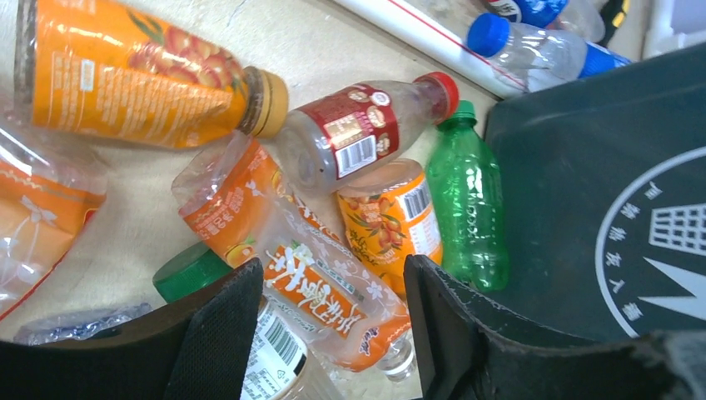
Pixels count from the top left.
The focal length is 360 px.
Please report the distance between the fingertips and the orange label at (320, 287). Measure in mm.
That's about 59 millimetres.
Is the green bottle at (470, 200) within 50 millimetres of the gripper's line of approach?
No.
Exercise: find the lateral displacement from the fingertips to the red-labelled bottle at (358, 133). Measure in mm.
Looks like 8 millimetres to the right.
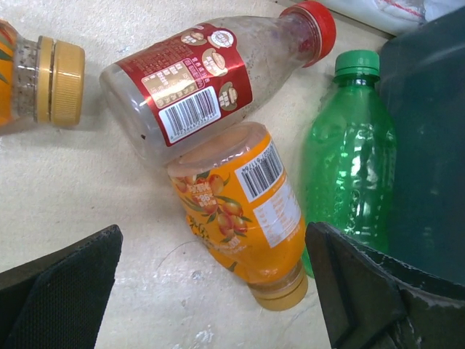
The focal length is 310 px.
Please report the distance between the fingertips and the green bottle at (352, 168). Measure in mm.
That's about 107 millimetres.
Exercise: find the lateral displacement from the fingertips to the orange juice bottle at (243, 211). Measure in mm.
Looks like 11 millimetres to the right.
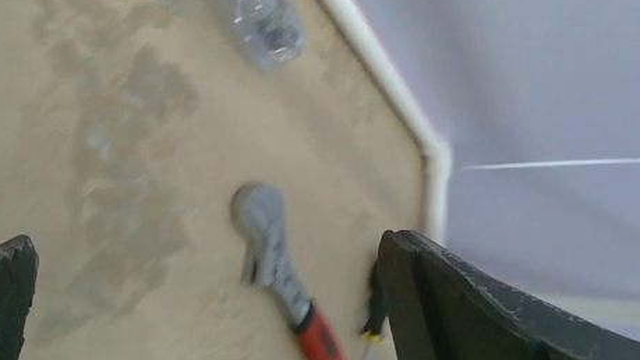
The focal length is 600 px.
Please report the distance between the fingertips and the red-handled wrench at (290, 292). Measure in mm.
That's about 308 millimetres.
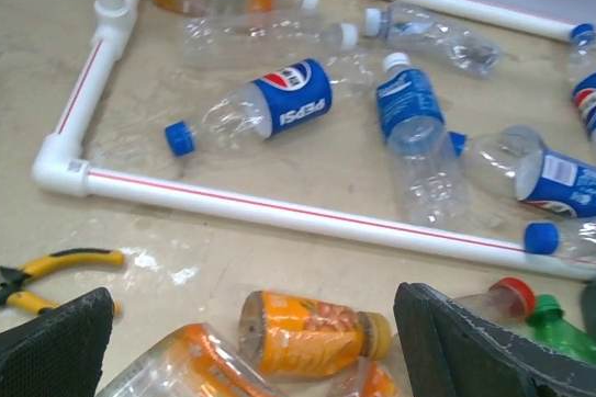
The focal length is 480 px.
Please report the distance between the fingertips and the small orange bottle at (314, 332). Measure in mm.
That's about 215 millimetres.
